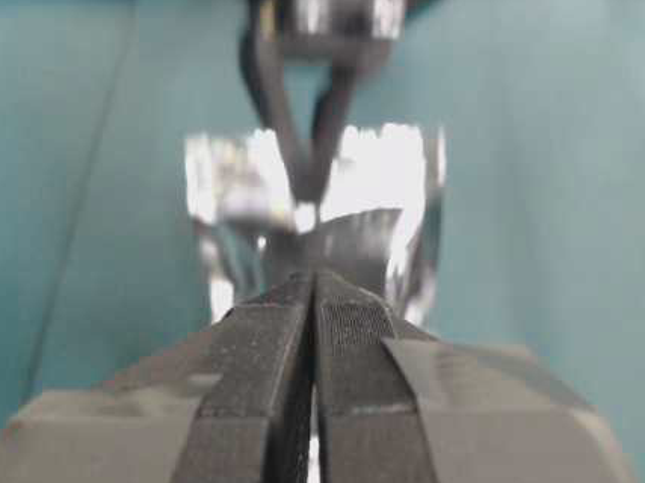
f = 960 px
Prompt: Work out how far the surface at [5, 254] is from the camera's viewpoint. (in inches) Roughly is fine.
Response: 19 inches.

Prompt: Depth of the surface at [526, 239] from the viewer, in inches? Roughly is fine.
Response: 18 inches.

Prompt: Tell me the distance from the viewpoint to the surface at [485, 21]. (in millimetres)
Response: 615 millimetres.

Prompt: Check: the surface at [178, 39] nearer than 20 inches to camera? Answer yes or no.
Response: No.

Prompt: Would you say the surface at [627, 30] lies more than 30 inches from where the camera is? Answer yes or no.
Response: No.

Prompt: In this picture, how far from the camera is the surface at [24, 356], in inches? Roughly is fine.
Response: 17 inches.

